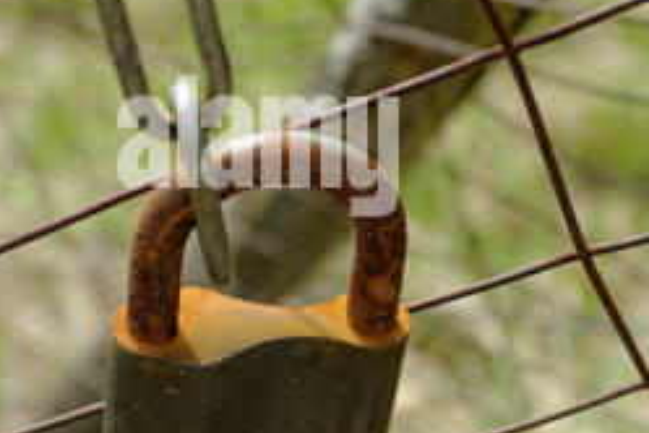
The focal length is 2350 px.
Input: In the real world, how wide is the rusty padlock shackle (m)?
Output: Approximately 0.045 m
Input: Could you work out the distance between the rusty padlock shackle located at [282, 157] and the padlock located at [254, 361] (m)?
Output: Approximately 0.042 m
Input: The rusty padlock shackle is how far from the camera (m)?
Output: Approximately 0.379 m
